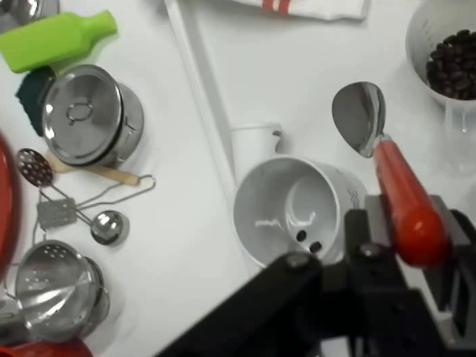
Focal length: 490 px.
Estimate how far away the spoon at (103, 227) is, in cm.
49.0
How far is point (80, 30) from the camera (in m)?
0.513
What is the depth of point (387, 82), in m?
0.425
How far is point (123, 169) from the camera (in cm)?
51.4
